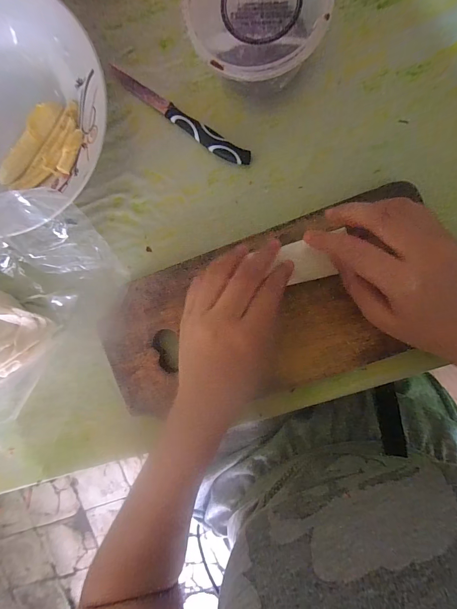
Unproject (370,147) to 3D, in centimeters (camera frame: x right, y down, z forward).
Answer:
(12.4, -13.7, 27.0)

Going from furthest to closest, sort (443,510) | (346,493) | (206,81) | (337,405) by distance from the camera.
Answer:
(337,405) → (206,81) → (346,493) → (443,510)

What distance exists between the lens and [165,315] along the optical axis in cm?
28.0

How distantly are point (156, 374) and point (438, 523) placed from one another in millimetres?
230

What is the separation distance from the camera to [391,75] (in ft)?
0.874

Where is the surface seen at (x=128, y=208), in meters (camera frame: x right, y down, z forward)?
(-0.095, -0.091, 0.292)

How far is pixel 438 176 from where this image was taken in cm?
26.4

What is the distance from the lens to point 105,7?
28.2 centimetres

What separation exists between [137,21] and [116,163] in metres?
0.128

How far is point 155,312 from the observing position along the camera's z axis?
282 millimetres

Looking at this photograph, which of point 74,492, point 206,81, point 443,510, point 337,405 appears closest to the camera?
point 443,510

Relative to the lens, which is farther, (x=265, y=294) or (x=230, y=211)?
(x=230, y=211)

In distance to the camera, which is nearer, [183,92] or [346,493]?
[346,493]

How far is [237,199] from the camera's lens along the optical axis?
283 millimetres

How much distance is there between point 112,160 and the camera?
0.961 ft

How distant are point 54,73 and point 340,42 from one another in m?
0.250

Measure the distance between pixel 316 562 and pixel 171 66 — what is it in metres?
0.410

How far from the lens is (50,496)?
119.4 centimetres

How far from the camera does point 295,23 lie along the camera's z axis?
0.217 meters

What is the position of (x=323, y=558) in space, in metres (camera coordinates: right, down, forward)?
(0.063, 0.170, 0.206)

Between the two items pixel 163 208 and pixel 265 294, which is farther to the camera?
pixel 163 208

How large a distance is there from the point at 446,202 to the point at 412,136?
0.063 meters

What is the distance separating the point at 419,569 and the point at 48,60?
1.506ft
